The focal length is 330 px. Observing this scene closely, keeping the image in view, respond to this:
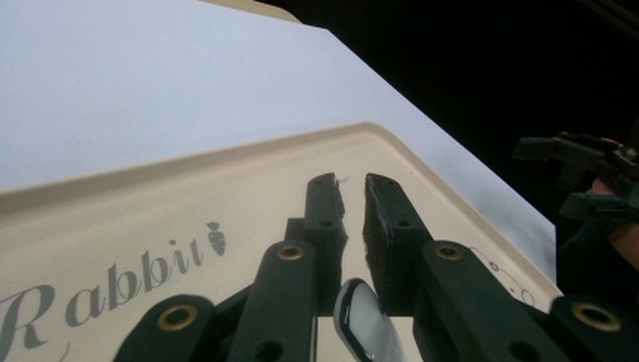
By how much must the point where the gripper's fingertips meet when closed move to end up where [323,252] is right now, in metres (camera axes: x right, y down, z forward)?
(-0.009, 0.010, -0.035)

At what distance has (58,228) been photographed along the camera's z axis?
0.13 meters

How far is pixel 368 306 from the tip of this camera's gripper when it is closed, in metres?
0.04

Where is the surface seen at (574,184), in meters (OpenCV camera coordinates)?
(0.279, 0.004, 0.354)

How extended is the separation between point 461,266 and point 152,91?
22.6cm

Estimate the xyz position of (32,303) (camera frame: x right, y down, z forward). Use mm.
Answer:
(-97, 42, 110)

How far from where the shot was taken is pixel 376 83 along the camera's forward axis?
20.53 inches

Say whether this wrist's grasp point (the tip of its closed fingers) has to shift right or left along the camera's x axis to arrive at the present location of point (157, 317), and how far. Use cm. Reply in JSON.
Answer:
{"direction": "left", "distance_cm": 3.7}

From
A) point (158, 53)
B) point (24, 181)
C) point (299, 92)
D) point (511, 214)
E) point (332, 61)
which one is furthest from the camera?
point (332, 61)

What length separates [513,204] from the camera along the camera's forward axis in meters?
0.46

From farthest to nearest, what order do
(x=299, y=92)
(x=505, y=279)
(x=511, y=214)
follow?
1. (x=511, y=214)
2. (x=299, y=92)
3. (x=505, y=279)

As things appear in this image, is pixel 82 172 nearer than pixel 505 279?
Yes

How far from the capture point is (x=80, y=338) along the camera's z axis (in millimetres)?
110

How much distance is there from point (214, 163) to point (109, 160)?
5.4 centimetres

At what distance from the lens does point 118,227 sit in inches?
5.64

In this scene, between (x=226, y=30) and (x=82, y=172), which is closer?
(x=82, y=172)

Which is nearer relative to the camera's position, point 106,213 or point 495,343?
point 495,343

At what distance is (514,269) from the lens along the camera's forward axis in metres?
0.32

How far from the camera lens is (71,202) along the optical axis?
0.454 feet

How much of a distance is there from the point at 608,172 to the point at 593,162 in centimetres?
1.6

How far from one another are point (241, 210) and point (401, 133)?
11.41 inches

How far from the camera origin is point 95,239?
135 millimetres

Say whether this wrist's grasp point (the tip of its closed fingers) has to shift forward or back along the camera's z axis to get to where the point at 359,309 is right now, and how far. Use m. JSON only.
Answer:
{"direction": "back", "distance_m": 0.036}

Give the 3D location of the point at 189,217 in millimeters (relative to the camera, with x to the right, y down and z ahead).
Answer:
(-66, 19, 166)

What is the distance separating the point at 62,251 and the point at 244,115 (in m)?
0.16

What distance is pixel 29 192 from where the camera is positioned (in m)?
0.13
